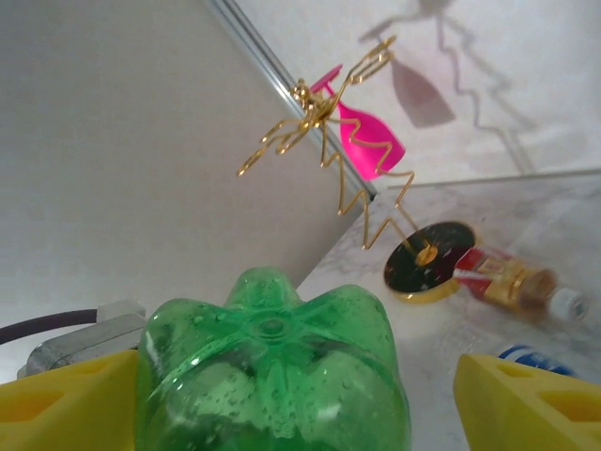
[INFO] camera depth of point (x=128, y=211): 71 centimeters.
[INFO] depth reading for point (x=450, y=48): 50 centimeters.
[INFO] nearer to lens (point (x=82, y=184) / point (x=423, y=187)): Point (x=82, y=184).
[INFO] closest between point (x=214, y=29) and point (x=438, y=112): Point (x=438, y=112).
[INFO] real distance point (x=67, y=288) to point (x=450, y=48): 74 centimeters.
